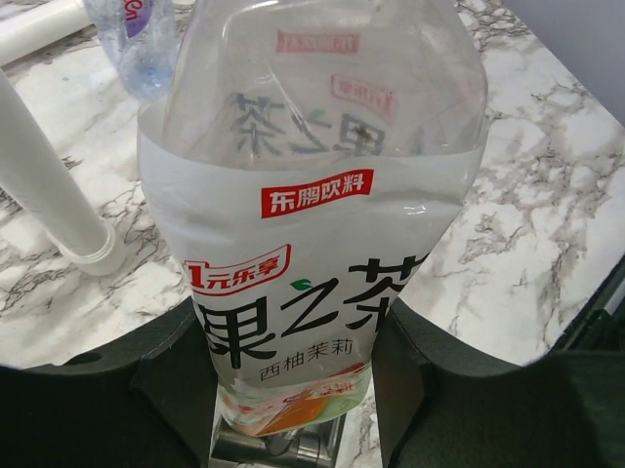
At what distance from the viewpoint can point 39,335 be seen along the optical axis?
26.0 cm

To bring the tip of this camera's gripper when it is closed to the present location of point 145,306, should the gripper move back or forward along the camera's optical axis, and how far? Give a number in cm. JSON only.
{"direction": "forward", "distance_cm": 13.3}

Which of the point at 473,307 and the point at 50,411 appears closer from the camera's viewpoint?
the point at 50,411

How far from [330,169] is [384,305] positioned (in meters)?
0.048

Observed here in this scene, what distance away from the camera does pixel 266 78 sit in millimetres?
73

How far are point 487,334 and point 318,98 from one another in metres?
0.330

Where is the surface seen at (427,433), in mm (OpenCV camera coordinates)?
(19, 34, 66)

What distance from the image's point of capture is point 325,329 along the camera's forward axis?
108 millimetres

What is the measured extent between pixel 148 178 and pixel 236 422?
0.101 meters

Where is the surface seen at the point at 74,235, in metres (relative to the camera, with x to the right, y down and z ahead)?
(-0.132, -0.002, 0.208)

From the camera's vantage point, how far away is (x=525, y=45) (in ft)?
1.626

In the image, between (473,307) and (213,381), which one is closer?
(213,381)

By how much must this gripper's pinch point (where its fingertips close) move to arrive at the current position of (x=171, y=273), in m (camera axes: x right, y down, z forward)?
(-0.105, 0.008, 0.146)

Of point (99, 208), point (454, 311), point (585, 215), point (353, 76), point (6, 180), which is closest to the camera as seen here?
point (353, 76)

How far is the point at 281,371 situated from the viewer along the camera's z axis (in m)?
0.118

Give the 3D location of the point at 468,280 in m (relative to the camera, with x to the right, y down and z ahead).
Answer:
(0.143, 0.039, 0.358)

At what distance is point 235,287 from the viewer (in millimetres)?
86

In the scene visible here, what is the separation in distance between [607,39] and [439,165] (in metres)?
0.592

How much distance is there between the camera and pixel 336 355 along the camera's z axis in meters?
0.119

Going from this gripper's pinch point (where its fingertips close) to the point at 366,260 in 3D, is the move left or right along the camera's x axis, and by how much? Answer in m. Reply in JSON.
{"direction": "right", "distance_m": 0.019}

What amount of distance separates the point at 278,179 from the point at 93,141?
0.308 meters

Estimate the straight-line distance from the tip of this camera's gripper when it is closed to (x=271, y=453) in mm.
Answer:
158

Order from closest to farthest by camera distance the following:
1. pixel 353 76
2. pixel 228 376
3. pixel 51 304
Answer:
pixel 353 76 < pixel 228 376 < pixel 51 304

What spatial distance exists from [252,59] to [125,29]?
239mm

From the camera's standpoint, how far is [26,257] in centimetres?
27.3

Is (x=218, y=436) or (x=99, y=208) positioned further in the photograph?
(x=99, y=208)

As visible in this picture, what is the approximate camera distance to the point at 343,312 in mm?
105
